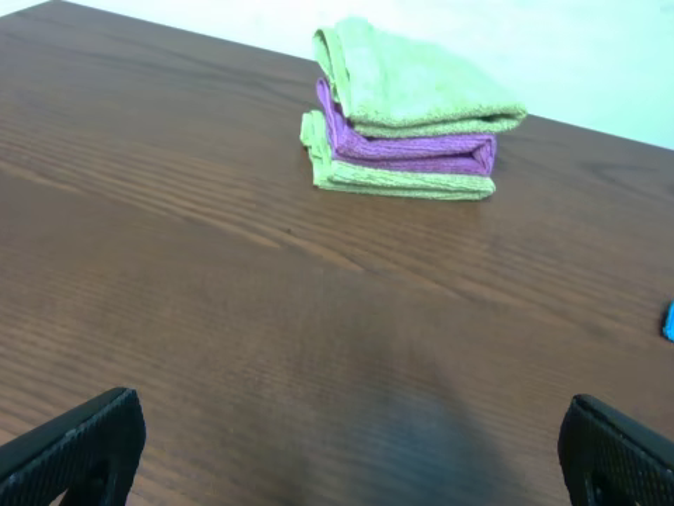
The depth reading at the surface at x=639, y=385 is 28.3 cm.
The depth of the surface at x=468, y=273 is 33.7 cm.
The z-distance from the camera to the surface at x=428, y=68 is 37.7 cm.
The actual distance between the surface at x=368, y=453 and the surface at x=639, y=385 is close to 18.5 cm.
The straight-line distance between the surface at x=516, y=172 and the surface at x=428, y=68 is 14.9 cm.
